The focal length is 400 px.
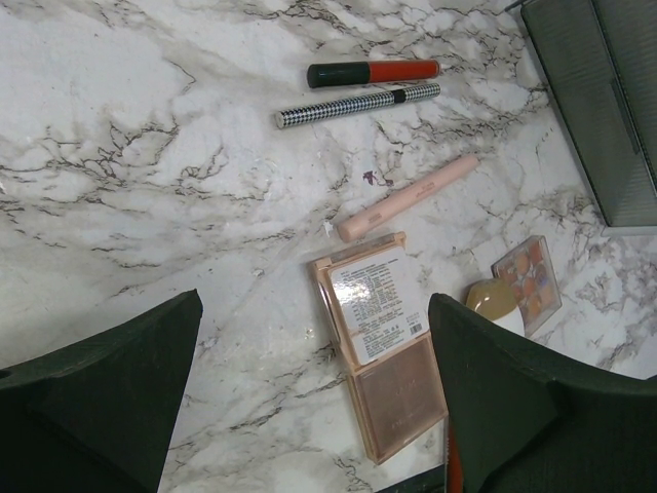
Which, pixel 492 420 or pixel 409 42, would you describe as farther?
pixel 409 42

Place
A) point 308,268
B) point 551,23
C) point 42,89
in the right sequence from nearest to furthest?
point 42,89
point 308,268
point 551,23

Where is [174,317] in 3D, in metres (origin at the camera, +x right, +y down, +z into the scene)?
(-0.049, 0.020, 0.123)

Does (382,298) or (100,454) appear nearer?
(100,454)

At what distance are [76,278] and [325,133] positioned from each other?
15.5 cm

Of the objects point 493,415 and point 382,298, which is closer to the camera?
point 493,415

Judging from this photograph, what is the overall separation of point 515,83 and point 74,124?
33.5 cm

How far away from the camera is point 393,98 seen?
0.263m

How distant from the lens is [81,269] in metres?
0.179

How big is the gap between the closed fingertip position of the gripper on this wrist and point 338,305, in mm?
85

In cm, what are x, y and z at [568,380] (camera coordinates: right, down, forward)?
(4.1, 2.2, 6.9)

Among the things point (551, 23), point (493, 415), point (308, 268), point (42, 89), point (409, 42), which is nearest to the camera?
point (493, 415)

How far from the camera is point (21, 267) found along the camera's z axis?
6.60 inches

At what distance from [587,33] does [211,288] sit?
1.132 feet

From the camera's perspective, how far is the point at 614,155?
0.364m

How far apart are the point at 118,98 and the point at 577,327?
43.2 centimetres

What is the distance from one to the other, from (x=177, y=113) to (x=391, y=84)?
14.5 cm

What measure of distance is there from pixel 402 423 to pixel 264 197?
0.565ft

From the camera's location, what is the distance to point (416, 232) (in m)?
0.285

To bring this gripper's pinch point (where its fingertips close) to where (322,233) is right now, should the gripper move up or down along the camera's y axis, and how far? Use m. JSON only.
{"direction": "up", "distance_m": 0.030}

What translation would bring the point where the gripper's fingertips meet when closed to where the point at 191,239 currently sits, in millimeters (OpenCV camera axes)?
(-65, -25, 55)

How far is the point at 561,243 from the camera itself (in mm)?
383

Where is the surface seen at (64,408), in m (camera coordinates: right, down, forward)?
(-0.049, 0.029, 0.073)

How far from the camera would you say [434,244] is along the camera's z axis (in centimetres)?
29.4

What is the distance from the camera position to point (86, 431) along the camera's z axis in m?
0.080

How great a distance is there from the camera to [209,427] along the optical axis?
0.209m

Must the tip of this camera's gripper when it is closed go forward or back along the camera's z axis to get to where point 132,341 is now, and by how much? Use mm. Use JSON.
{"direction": "back", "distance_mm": 51}
